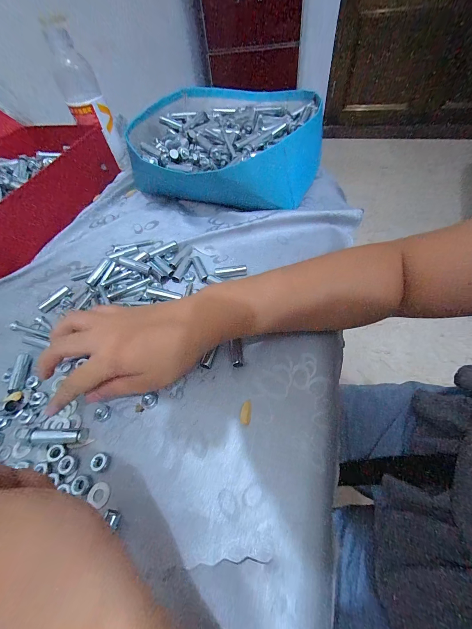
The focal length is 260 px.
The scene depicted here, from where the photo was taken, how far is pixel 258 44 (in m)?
0.595

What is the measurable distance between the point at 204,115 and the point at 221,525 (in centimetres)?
49.2

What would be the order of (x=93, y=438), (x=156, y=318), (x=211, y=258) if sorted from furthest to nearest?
(x=211, y=258), (x=93, y=438), (x=156, y=318)

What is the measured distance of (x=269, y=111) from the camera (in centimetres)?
39.1

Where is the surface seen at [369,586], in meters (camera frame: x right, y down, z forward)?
(0.158, 0.323, 0.310)

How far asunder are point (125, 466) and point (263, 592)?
0.414ft

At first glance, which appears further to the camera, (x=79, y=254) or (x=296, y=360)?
(x=79, y=254)

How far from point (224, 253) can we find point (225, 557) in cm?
29.5

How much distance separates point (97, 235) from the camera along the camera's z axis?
37.6cm

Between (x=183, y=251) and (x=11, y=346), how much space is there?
0.219 meters

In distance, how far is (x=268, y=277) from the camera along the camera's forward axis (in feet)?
0.776

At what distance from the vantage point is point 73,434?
217mm

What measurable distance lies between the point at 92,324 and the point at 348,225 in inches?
13.00

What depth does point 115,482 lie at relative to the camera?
0.204 meters

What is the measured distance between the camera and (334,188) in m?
0.415

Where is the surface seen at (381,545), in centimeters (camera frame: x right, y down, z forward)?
(18.0, 28.6, 32.3)

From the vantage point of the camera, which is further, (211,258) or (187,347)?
(211,258)

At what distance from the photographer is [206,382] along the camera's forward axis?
9.40 inches

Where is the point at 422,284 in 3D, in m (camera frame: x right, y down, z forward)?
(0.179, -0.029, 0.248)

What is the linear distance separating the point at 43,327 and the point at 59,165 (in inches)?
11.45

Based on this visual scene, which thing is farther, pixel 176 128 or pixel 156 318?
pixel 176 128

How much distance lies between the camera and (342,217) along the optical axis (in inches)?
13.58

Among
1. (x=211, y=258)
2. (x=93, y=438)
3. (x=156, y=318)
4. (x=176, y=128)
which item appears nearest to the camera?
(x=156, y=318)
